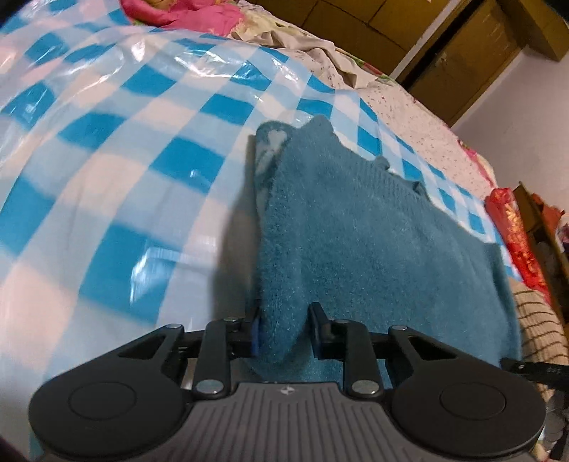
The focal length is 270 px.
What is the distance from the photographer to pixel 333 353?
102mm

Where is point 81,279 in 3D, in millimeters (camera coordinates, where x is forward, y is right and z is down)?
(125, -125, 20)

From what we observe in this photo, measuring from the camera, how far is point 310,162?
0.733ft

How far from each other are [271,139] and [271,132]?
11 mm

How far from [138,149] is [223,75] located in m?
0.203

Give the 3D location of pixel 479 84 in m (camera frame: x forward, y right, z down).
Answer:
(1.919, 2.144, -1.806)

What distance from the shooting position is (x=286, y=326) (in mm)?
133

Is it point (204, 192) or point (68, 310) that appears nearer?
point (68, 310)

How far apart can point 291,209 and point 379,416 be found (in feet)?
0.478

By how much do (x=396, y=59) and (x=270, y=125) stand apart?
7.323ft

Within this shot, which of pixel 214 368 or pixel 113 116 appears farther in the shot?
pixel 113 116

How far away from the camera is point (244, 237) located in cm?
20.0

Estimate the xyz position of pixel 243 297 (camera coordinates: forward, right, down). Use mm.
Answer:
(175, -29, 34)

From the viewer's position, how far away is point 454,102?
2199 millimetres

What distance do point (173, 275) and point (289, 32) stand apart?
91.6cm

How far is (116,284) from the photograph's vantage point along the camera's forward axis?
13.5cm

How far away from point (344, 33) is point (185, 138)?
6.935 feet

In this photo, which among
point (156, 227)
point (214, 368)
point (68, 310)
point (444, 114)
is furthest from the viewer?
point (444, 114)

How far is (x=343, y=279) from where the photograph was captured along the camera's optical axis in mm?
186

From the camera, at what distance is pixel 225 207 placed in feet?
0.673

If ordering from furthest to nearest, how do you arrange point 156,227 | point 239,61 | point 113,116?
point 239,61
point 113,116
point 156,227

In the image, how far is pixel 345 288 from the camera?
18.2cm

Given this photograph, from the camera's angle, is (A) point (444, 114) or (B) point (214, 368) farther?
(A) point (444, 114)
